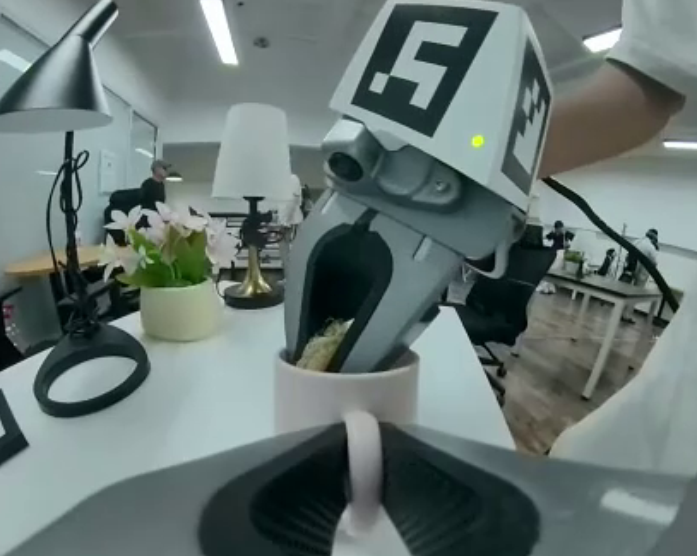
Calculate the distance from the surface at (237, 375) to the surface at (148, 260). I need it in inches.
7.6 in
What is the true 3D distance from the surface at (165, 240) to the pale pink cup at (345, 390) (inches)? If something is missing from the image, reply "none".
13.9 in
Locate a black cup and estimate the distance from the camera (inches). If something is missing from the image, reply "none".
none
